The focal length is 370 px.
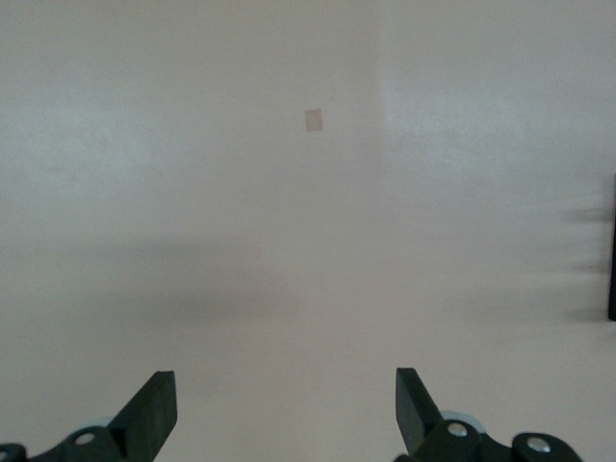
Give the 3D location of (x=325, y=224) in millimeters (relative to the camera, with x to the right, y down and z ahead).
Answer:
(22, -15, 547)

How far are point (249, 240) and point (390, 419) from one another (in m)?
0.358

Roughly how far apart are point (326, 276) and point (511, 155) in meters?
0.319

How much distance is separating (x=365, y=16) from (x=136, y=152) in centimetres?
37.4

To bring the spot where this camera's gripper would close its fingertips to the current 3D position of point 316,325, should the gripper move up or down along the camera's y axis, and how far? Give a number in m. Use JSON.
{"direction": "down", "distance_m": 0.075}

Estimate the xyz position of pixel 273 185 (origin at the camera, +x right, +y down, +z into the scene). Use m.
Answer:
(-0.054, -0.072, 0.540)

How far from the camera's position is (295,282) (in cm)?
55.9

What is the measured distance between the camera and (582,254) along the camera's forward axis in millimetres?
550

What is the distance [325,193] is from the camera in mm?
541

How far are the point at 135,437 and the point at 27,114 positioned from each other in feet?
1.934

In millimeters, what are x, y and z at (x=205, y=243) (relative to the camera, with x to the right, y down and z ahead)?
(-156, 12, 552)

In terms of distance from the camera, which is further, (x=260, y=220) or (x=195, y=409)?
(x=195, y=409)

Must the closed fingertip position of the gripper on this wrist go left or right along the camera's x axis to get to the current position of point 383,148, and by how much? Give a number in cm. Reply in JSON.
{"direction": "right", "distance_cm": 11.4}

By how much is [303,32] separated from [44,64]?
36.6cm

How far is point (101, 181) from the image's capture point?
1.773 feet

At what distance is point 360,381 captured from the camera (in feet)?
1.897

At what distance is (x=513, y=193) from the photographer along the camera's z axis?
0.539 metres

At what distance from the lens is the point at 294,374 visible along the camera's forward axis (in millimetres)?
578

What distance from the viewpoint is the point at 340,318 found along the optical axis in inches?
22.25

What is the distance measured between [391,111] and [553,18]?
0.251 m

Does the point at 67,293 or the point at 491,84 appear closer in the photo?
the point at 491,84

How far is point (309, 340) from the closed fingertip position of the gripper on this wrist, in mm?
418

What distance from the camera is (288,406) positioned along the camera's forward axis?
1.918 feet

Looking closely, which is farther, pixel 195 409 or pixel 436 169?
pixel 195 409

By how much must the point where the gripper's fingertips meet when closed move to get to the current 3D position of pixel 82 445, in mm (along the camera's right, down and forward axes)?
(-51, -5, -64)
